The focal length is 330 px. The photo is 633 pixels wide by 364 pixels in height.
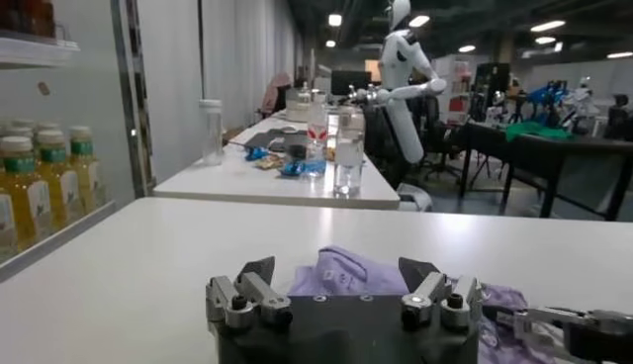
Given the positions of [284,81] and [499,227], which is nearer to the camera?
[499,227]

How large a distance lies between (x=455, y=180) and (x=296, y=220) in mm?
3520

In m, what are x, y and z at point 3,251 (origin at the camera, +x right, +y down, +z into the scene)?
(-0.527, 0.111, 0.537)

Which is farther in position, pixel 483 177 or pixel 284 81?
pixel 284 81

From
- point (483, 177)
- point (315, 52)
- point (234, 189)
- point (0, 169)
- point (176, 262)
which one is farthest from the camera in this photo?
point (315, 52)

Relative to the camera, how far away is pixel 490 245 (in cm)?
56.7

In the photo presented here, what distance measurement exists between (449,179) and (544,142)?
1.73 m

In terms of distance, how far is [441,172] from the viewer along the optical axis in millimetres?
3849

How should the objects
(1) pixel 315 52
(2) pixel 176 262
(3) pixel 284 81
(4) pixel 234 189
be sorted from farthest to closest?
(1) pixel 315 52 → (3) pixel 284 81 → (4) pixel 234 189 → (2) pixel 176 262

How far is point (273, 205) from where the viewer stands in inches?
27.67

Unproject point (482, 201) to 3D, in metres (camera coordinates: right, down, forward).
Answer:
(1.579, 0.155, 3.140)

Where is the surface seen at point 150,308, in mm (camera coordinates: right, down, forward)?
(-199, 145, 381)

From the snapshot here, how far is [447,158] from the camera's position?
390.1 centimetres

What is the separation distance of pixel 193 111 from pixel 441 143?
8.510 feet

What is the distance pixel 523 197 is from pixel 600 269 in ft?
10.46

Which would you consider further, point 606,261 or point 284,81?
point 284,81

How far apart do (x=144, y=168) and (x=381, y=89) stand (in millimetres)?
1697

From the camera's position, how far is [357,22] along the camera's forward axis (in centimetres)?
572.0

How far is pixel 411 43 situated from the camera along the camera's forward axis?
203.0 centimetres

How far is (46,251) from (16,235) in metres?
0.06

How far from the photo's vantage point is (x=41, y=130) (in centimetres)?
67.0

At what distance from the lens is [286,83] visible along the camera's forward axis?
4885 millimetres

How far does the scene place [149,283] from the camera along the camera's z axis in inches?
16.75
